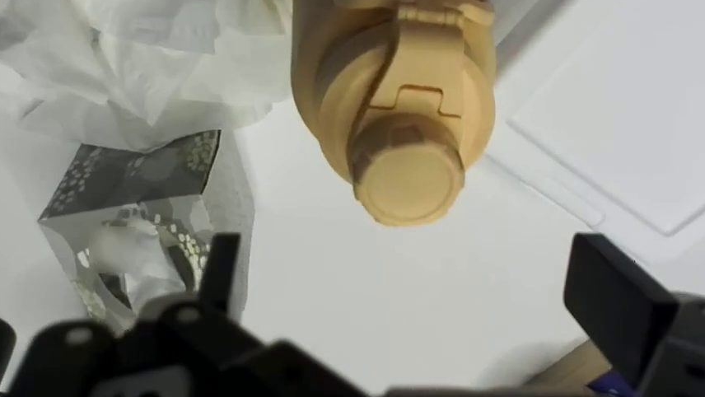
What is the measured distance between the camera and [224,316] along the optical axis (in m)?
0.114

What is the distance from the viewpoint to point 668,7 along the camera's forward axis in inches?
13.82

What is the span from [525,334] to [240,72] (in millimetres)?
413

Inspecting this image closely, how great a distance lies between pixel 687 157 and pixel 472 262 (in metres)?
0.222

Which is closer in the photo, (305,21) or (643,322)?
(643,322)

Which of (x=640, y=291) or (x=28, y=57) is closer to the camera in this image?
(x=640, y=291)

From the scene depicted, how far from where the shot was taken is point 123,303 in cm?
41.1

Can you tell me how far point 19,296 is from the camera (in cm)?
56.7

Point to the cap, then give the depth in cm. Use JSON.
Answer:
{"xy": [412, 184], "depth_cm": 21.7}

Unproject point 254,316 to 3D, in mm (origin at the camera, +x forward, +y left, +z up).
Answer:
(611, 101, -121)

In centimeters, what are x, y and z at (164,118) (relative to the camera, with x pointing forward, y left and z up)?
(42.4, 13.6, 5.8)

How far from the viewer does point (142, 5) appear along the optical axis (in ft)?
1.266

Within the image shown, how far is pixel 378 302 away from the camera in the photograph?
610 mm

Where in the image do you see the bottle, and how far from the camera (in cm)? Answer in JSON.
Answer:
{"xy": [395, 54], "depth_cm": 21.1}

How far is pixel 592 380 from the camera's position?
67.0 centimetres

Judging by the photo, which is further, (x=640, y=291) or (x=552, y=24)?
(x=552, y=24)

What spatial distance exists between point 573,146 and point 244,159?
24.9 centimetres

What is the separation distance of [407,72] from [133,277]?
25.6cm

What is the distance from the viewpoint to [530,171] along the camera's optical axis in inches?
15.93
